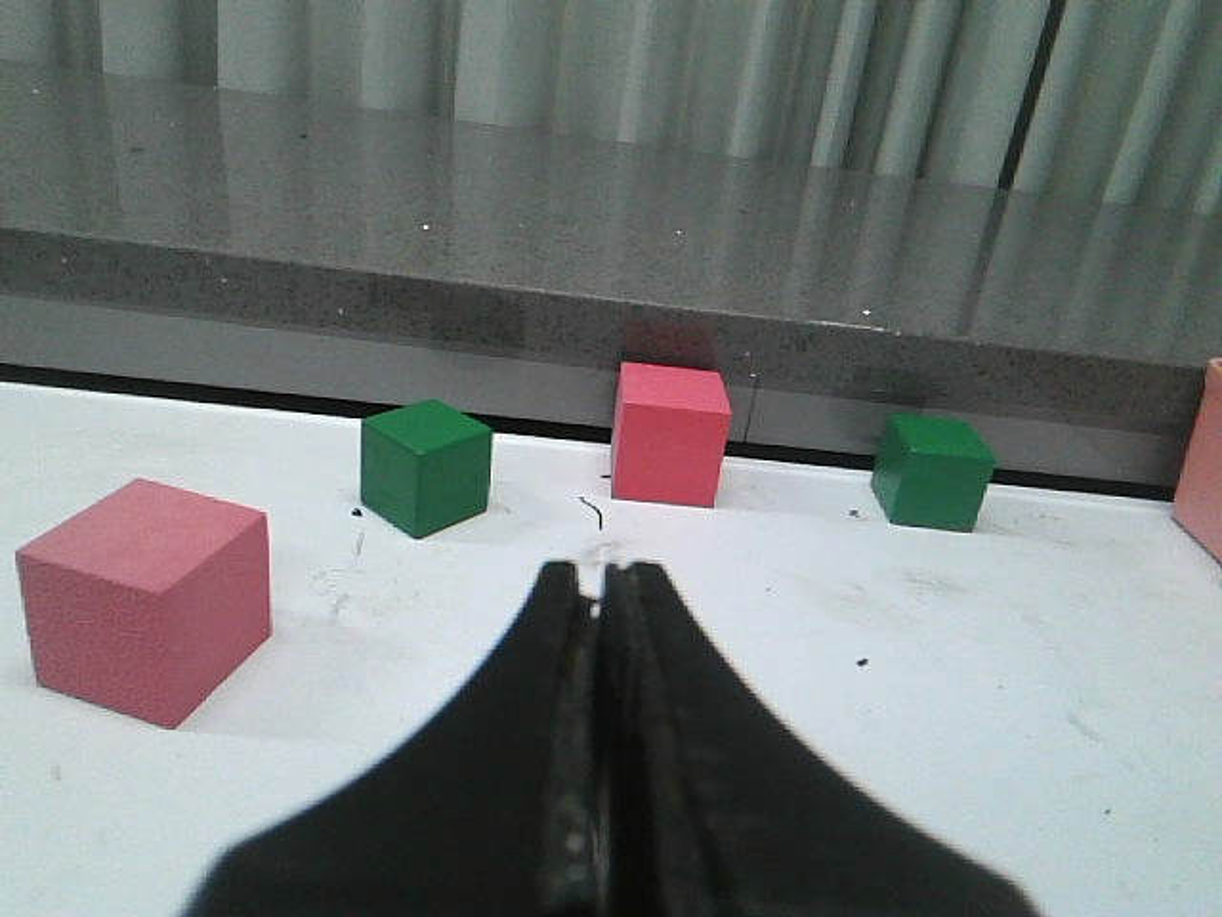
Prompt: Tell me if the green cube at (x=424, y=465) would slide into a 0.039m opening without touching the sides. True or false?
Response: False

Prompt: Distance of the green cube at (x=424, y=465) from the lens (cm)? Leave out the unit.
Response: 44.9

